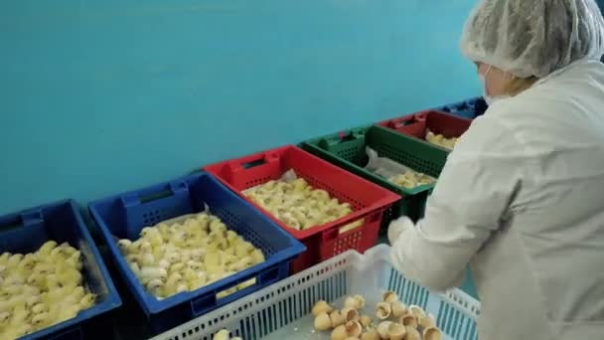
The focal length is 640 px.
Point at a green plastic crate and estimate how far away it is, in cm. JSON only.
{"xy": [390, 149], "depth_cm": 218.0}
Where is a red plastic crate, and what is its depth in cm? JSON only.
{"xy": [319, 179], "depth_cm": 197.1}
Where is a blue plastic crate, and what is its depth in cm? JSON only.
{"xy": [185, 203], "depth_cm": 183.0}
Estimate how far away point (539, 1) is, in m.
1.173
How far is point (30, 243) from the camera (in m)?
1.621
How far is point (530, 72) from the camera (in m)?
1.205
